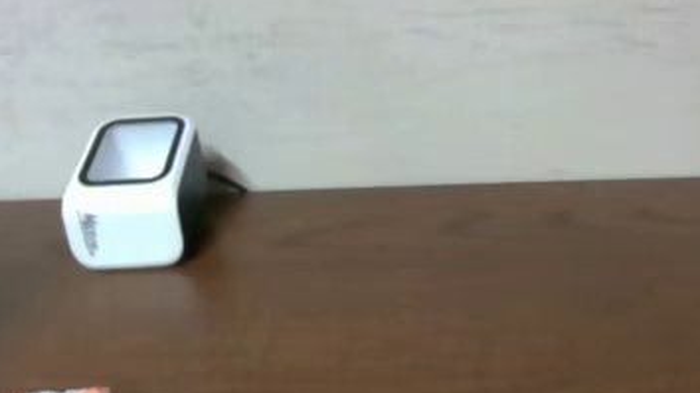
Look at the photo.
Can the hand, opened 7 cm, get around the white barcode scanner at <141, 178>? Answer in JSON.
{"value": false}
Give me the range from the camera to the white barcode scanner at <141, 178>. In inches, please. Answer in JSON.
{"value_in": 19.2}
